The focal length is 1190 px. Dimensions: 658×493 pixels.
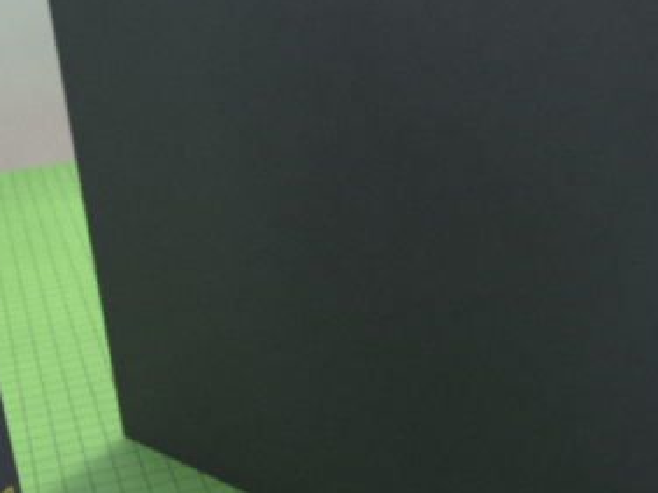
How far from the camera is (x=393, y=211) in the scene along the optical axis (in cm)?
33.1

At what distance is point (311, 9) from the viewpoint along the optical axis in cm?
32.9

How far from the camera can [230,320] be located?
40.0cm

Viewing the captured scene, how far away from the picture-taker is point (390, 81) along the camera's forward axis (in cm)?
31.7

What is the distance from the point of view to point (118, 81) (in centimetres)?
40.2
